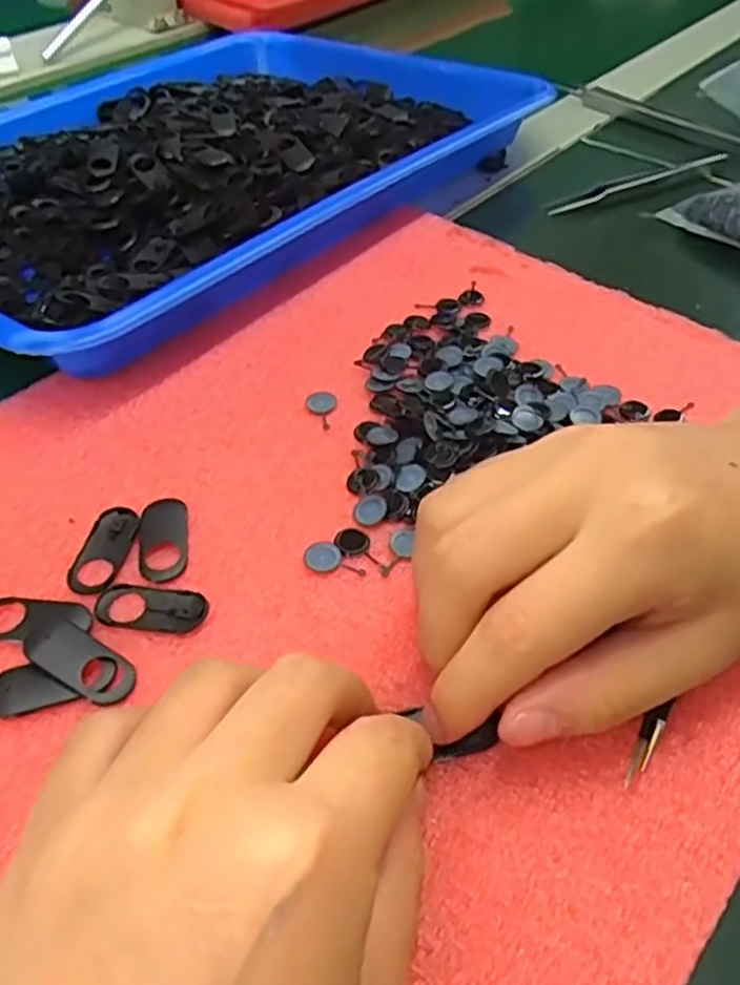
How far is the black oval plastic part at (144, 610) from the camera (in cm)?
21.4
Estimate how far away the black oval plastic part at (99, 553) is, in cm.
22.7
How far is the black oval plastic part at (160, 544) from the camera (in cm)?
23.1
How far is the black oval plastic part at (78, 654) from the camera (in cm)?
20.0
